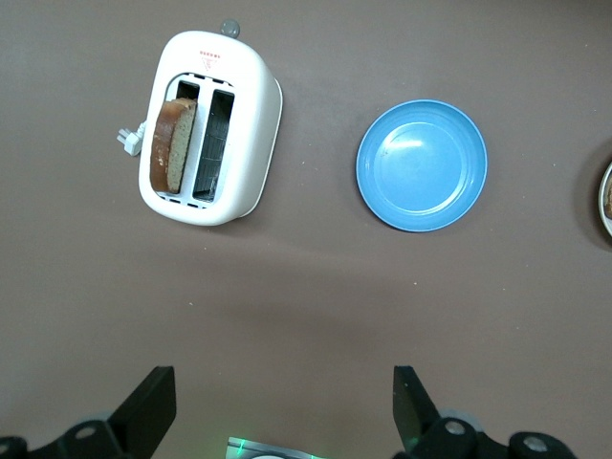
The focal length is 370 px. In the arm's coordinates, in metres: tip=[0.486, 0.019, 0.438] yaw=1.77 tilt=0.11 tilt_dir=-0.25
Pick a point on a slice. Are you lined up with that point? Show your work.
Slice: pixel (177, 114)
Going straight down, the gripper lands at: (315, 220)
Offset right in the picture ≈ -0.141 m
Offset up in the picture ≈ 0.147 m
Picture right, in the arm's axes = (cos(yaw), sin(yaw)) = (cos(1.77), sin(1.77)) = (-0.198, 0.980)
Picture up, in the arm's axes = (-sin(yaw), cos(yaw)) = (-0.980, -0.198)
Move = offset right * picture right + offset up * picture up = -0.141 * (-0.198, 0.980) + 0.147 * (-0.980, -0.198) = (-0.116, -0.167) m
Target = tip + move = (0.486, 0.019) + (-0.116, -0.167) = (0.370, -0.148) m
Length of the move = sqrt((-0.116)^2 + (-0.167)^2) = 0.203 m
Lined up (within 0.02 m)? 0.203 >= 0.02, so no
